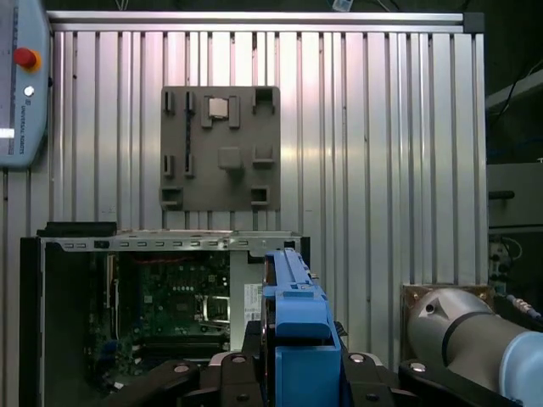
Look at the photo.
[request] Quick one: depth of the point near 290,292?
[reply] Roughly 13.0 cm.
[request] From the camera, how far is the point at 445,215?
[reply] Roughly 60.1 cm.
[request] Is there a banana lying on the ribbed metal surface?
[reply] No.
[request] How far is the point at 379,207 from where the picture was taken?
[reply] Roughly 59.9 cm.
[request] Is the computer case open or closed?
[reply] Open.
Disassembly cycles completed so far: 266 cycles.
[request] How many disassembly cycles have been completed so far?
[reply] A total of 266 disassembly cycles have been completed so far.
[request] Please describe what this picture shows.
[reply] A robot gripper with a blue part is positioned above a ribbed metal work surface that holds a computer case with its circuit board exposed and a grey plate with raised blocks and slots.
[request] If you measured straight from the point at 305,359 to the point near 290,292 with a ruler, what would you get?
[reply] Roughly 2.6 cm.
